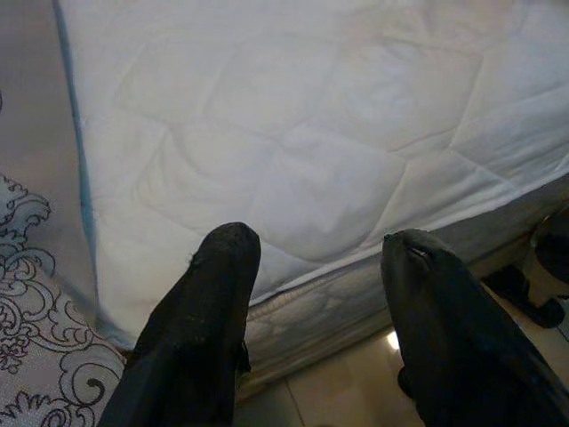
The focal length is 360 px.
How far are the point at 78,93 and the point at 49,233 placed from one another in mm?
221

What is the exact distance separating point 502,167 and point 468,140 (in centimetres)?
4.1

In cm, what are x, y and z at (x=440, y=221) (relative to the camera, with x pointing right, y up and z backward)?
(14.1, -0.6, -33.3)

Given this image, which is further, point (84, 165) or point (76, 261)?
point (84, 165)

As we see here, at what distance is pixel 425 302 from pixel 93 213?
14.80 inches

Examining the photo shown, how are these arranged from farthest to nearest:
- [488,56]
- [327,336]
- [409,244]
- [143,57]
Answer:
[327,336] → [143,57] → [488,56] → [409,244]

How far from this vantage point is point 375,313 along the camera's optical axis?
515 mm

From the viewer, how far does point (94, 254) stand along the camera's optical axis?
354 mm

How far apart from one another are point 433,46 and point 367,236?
178 millimetres

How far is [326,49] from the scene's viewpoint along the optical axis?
0.351 m

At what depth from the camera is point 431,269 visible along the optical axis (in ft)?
0.245

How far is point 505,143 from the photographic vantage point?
1.018 ft

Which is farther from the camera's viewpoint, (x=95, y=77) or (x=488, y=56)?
(x=95, y=77)

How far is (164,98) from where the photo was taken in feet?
1.307

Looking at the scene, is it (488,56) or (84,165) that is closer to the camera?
(488,56)

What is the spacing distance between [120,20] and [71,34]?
84 mm

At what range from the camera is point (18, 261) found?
27.6cm

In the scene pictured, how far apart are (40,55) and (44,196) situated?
0.676ft

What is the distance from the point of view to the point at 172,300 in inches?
2.65

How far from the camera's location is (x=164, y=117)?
38.8 centimetres

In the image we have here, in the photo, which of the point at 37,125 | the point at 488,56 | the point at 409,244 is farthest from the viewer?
the point at 37,125

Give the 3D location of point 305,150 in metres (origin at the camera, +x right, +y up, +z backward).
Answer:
(0.017, 0.057, -0.326)

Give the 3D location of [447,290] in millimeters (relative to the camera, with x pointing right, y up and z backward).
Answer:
(30, -14, -69)
